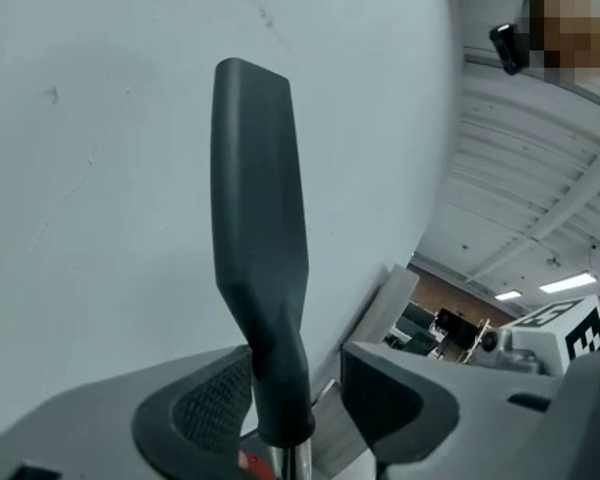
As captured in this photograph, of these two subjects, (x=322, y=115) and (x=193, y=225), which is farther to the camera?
(x=322, y=115)

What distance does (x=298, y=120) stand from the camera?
0.833 feet

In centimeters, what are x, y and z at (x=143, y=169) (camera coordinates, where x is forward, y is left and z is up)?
(14.9, 13.9, 6.5)

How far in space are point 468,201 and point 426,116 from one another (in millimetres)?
2642

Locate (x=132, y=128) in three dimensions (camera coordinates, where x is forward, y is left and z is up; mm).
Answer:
(128, 139, 96)

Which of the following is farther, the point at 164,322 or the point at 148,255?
the point at 164,322

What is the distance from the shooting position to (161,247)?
18.8 cm

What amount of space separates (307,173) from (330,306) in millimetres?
452

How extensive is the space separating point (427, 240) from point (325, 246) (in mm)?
5027

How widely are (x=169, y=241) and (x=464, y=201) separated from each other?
3490mm

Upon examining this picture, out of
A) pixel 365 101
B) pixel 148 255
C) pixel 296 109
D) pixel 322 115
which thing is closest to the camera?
pixel 148 255

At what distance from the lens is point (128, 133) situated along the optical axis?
12.8 centimetres

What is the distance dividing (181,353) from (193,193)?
9.29 inches

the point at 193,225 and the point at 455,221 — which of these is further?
the point at 455,221

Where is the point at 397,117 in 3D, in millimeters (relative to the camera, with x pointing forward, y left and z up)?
(468, -259, 333)

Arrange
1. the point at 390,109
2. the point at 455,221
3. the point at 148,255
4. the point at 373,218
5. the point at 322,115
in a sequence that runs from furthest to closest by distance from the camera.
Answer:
the point at 455,221 → the point at 373,218 → the point at 390,109 → the point at 322,115 → the point at 148,255

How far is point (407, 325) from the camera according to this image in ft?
10.245

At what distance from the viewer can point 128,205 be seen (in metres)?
0.149

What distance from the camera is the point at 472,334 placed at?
434.5 centimetres

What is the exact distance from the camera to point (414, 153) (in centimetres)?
69.1

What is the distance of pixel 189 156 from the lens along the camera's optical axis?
0.176 metres

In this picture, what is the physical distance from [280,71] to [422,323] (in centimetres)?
394.4

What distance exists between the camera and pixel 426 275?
18.536 feet
